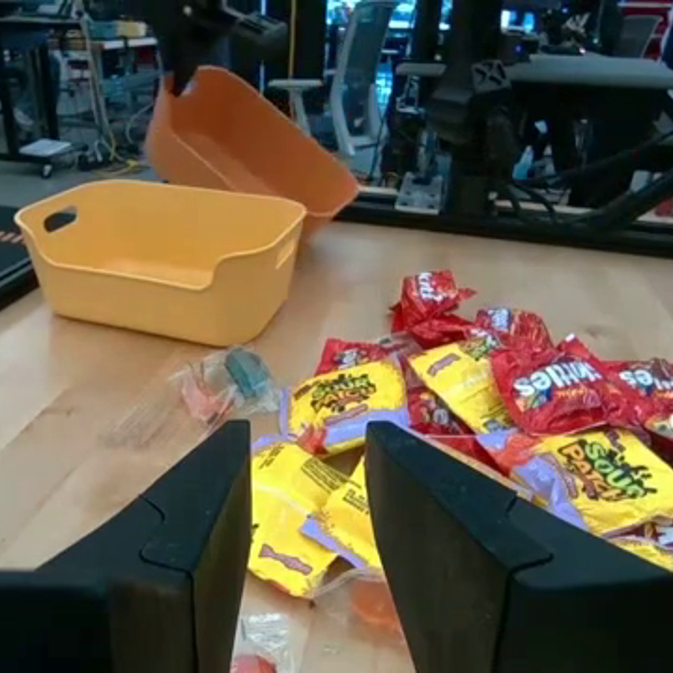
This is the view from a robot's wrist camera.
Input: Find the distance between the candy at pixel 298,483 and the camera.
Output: 0.296 m
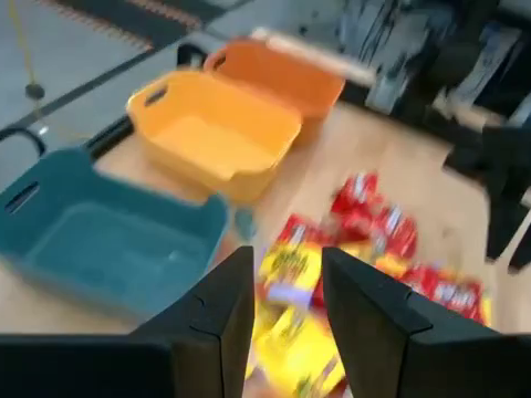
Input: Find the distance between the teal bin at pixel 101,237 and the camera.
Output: 0.397 m
